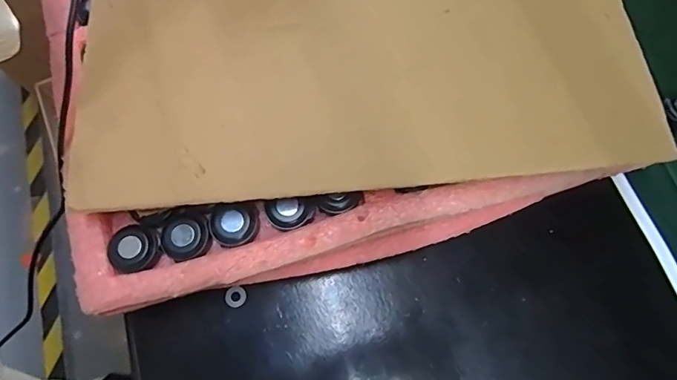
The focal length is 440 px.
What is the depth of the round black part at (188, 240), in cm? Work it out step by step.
Endpoints: (160, 238), (210, 238)
Physical span ≈ 3.1 cm
Span in pixels = 210 − 160 = 50 px
Depth = focal length × physical span ÷ span in pixels = 440 × 3.1 ÷ 50 = 27.3 cm
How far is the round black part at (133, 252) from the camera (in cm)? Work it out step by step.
Endpoints: (106, 251), (161, 251)
Physical span ≈ 3.3 cm
Span in pixels = 161 − 106 = 55 px
Depth = focal length × physical span ÷ span in pixels = 440 × 3.3 ÷ 55 = 26.4 cm
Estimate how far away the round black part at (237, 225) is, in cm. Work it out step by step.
Endpoints: (210, 224), (258, 224)
Physical span ≈ 3.0 cm
Span in pixels = 258 − 210 = 48 px
Depth = focal length × physical span ÷ span in pixels = 440 × 3.0 ÷ 48 = 27.5 cm
